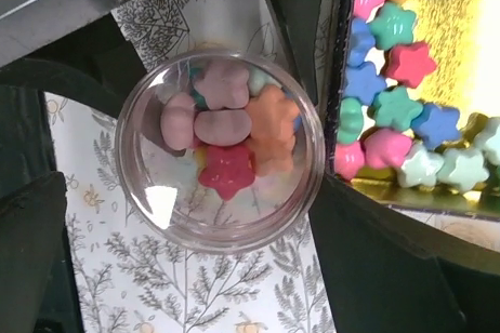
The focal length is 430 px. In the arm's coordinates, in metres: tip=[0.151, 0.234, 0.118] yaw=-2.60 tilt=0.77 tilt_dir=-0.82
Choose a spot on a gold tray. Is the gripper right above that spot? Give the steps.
Gold tray: pixel (476, 13)
Where the gripper would land: (203, 160)
Offset right in the picture ≈ 0.130 m
Offset up in the picture ≈ 0.068 m
Picture right, in the arm's axes = (cos(yaw), sin(yaw)) = (cos(-2.60), sin(-2.60)) = (-0.857, -0.516)
Picture up, in the arm's axes = (-sin(yaw), cos(yaw)) = (0.516, -0.857)
Move = offset right × picture right + offset up × picture up = 0.130 × (-0.857, -0.516) + 0.068 × (0.516, -0.857) = (-0.076, -0.125) m
New position = tip + move = (0.151, 0.234) + (-0.076, -0.125) = (0.075, 0.109) m
Distance to move = √((-0.076)² + (-0.125)²) = 0.146 m
Lined up (within 0.02 m)? 0.146 ≥ 0.02, so no
